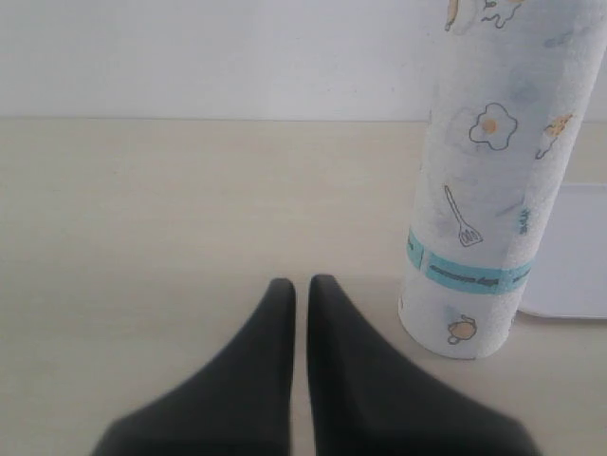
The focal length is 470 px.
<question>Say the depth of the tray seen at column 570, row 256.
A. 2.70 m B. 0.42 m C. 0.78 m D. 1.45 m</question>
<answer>B</answer>
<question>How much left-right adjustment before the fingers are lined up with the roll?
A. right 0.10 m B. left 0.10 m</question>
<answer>A</answer>
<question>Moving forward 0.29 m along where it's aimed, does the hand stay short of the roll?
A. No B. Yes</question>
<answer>A</answer>
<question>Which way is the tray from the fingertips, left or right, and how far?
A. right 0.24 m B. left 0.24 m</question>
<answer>A</answer>
